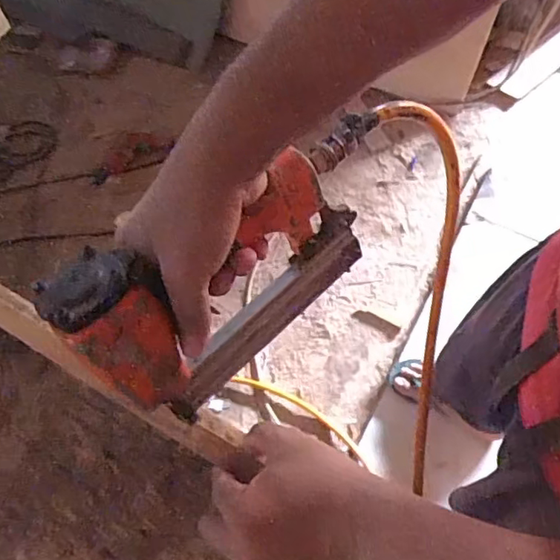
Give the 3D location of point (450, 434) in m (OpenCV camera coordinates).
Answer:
(0.382, 0.347, 1.272)

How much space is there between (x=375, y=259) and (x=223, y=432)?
3.298 feet

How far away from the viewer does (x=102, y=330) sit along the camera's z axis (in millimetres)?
328

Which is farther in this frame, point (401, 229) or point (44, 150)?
point (401, 229)

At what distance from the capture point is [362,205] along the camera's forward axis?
1.477 metres

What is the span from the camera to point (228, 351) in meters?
0.440

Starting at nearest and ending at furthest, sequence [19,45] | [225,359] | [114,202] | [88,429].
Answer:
[225,359] → [88,429] → [19,45] → [114,202]

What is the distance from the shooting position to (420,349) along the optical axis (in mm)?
1252

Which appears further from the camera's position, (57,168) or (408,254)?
(408,254)

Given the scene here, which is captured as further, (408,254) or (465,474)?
(408,254)

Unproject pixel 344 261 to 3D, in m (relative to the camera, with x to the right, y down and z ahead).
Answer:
(0.054, -0.016, 0.473)

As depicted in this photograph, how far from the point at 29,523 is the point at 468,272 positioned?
117.4 centimetres

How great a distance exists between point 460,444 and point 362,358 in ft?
0.936

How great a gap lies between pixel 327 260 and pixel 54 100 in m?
0.561

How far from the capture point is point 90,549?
0.449 metres

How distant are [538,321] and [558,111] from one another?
1334 millimetres

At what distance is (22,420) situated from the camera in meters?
0.491

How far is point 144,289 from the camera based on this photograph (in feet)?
1.108

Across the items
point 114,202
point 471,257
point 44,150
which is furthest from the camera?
point 471,257

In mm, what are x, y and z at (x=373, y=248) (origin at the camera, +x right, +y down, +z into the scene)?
(238, -80, 1442)

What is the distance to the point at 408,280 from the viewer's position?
4.560ft

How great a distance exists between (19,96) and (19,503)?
1.843ft

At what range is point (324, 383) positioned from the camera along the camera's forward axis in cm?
127.4
